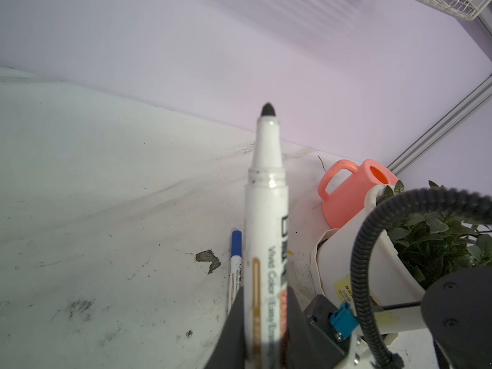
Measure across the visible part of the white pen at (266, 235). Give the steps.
Actual size ≈ 1.3 cm
Opposite edges: (243, 235), (287, 236)
Size in pixels = √((287 − 243)² + (236 − 235)²) = 44 px
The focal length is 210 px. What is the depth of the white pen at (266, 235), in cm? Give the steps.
Distance from the camera = focal length × actual size ÷ size in pixels = 210 × 1.3 ÷ 44 = 6.2 cm
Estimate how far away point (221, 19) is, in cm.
31.2
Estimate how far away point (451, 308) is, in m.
0.113
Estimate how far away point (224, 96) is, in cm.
39.9
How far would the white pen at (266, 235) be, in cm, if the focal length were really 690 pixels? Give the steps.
Distance from the camera = focal length × actual size ÷ size in pixels = 690 × 1.3 ÷ 44 = 20.4 cm
